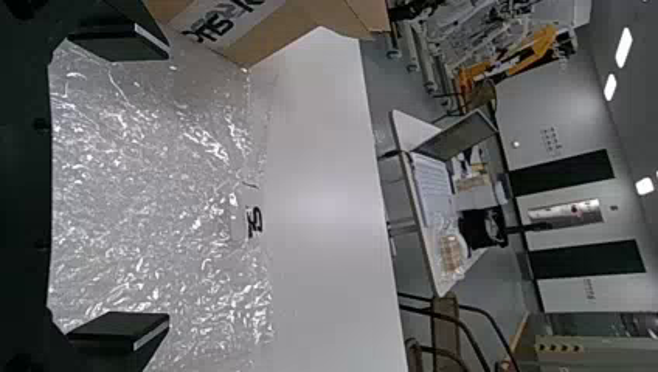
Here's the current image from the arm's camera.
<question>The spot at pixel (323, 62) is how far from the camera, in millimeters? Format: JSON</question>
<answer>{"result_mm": 538}</answer>
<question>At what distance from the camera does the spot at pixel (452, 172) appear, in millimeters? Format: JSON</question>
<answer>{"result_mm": 1510}</answer>
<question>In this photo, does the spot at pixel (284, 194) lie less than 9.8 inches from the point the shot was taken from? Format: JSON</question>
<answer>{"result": false}</answer>
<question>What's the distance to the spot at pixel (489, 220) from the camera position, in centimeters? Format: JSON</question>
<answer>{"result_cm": 137.3}</answer>
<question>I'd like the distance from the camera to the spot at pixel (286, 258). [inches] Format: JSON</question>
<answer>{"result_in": 14.0}</answer>
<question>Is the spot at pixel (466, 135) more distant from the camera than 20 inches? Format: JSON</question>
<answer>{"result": true}</answer>
